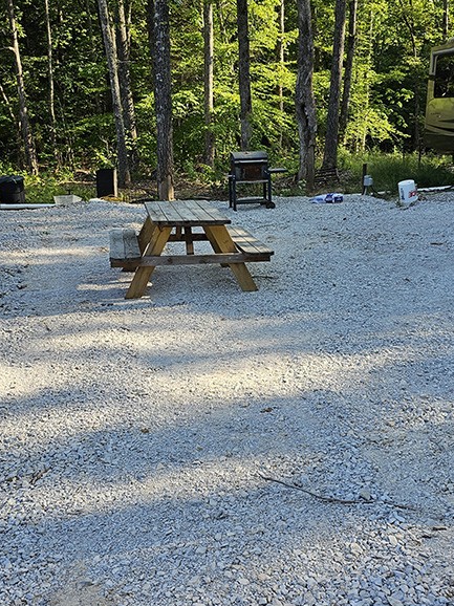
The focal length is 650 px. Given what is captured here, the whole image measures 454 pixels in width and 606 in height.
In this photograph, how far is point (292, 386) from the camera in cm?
393

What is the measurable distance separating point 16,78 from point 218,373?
15.4 m

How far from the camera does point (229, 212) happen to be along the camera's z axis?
32.8 ft

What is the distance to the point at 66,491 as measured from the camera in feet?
9.57

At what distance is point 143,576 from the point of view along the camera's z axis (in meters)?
2.38

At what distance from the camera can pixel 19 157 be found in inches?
704

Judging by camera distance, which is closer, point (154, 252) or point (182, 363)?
point (182, 363)

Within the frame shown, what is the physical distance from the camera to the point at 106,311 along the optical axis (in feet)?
17.6

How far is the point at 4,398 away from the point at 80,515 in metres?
1.32

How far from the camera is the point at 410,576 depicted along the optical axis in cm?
234

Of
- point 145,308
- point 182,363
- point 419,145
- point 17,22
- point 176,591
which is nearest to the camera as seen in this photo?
point 176,591

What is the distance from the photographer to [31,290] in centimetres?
607

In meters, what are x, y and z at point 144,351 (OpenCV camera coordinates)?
(-0.57, 0.32, 4.53)

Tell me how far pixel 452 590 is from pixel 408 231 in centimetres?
640

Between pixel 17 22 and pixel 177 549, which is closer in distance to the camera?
pixel 177 549

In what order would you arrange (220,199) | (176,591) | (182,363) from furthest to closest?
(220,199) > (182,363) > (176,591)

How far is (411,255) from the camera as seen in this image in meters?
7.04

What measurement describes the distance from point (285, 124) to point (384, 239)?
1213 cm

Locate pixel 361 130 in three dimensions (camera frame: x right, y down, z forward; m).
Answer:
(4.30, -5.52, 20.38)

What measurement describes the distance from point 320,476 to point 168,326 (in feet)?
7.59

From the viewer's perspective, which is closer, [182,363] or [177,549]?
[177,549]

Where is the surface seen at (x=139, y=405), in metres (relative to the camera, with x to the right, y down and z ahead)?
(-0.48, 0.56, 3.72)

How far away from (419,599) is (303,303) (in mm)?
3448
